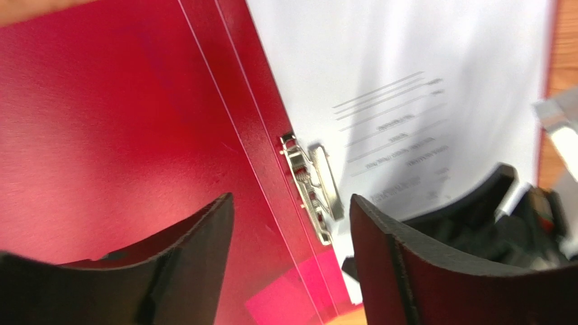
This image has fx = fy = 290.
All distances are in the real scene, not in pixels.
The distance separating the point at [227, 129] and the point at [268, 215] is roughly eight centimetres.
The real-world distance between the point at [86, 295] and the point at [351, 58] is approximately eighteen centimetres.
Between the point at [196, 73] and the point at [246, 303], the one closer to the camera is the point at [196, 73].
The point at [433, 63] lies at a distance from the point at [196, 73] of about sixteen centimetres.
